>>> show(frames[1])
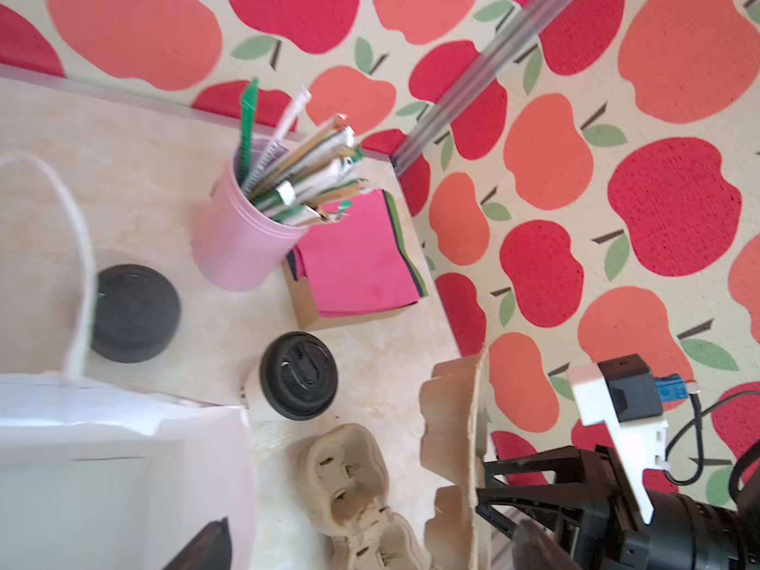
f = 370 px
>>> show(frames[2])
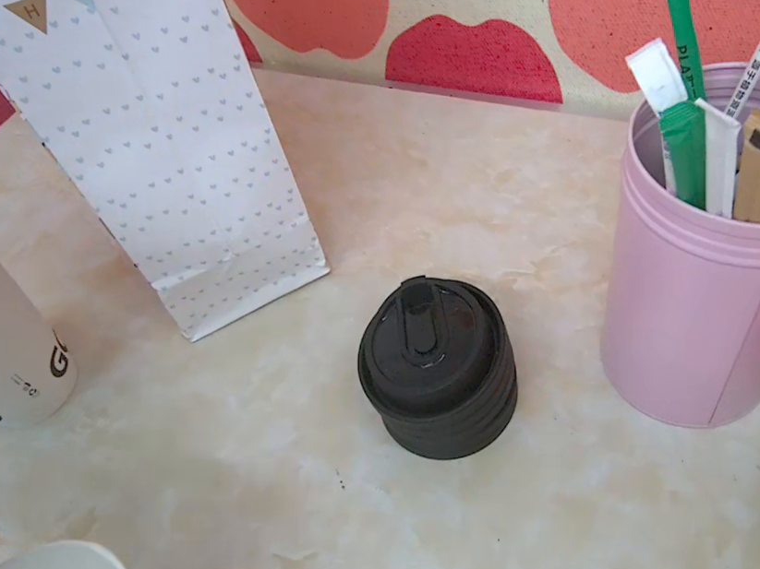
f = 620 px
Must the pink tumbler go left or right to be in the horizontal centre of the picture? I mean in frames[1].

right

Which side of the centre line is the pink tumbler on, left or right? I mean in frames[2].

right

